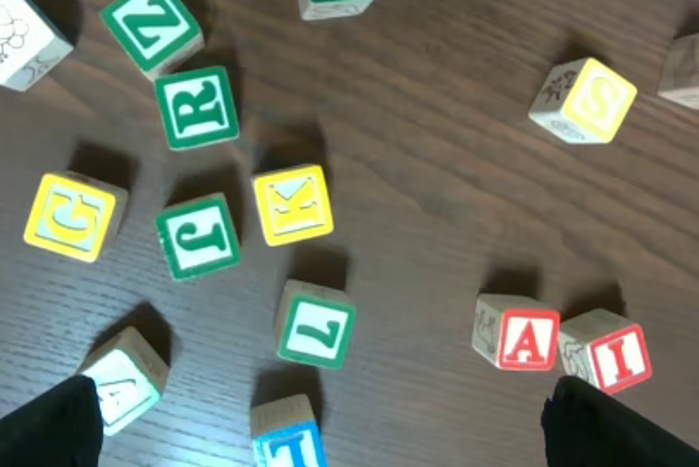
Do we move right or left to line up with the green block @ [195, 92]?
left
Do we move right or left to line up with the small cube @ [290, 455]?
left
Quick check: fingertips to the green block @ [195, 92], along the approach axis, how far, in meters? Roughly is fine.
approximately 0.16 m
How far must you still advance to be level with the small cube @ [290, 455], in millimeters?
approximately 105 mm
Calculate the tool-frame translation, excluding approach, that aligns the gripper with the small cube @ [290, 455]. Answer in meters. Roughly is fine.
left: 0.01 m; down: 0.13 m
